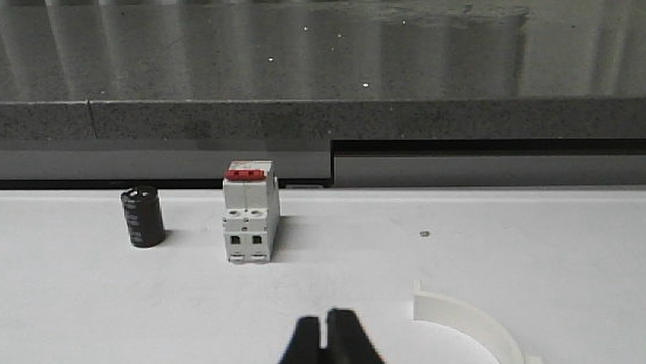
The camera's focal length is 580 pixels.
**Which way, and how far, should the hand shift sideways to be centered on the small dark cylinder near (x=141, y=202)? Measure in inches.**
left by 6in

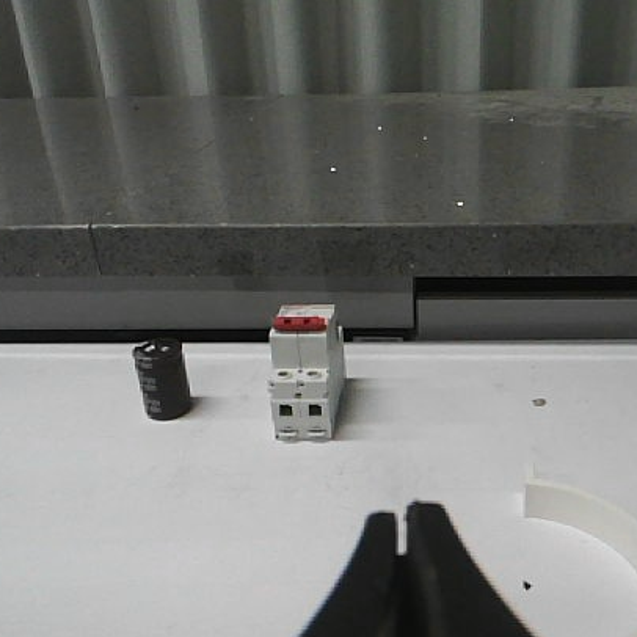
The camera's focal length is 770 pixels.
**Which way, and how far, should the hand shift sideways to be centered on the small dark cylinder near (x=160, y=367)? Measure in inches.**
left by 6in

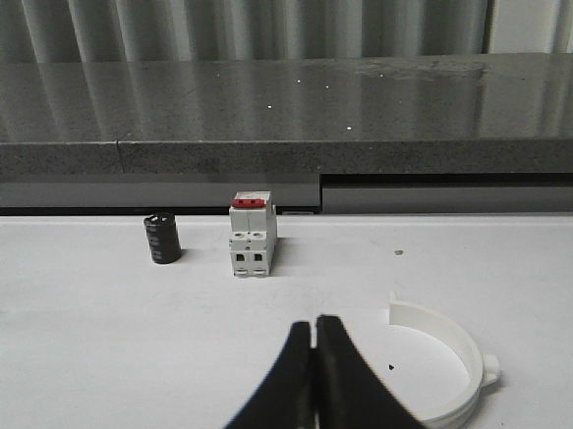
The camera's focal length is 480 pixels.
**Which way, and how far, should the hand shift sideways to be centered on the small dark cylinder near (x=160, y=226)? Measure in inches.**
left by 6in

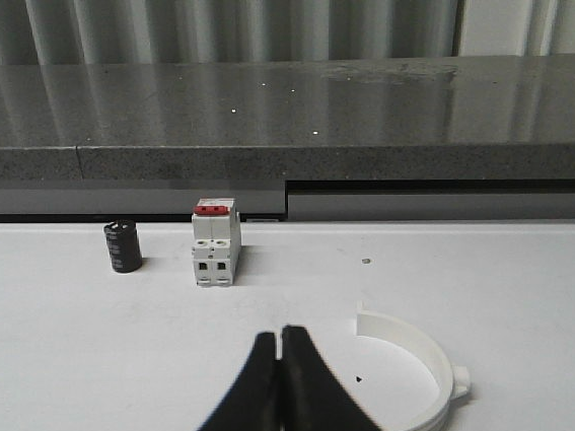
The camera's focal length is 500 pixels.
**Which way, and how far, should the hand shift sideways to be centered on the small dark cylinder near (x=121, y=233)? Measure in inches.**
left by 6in

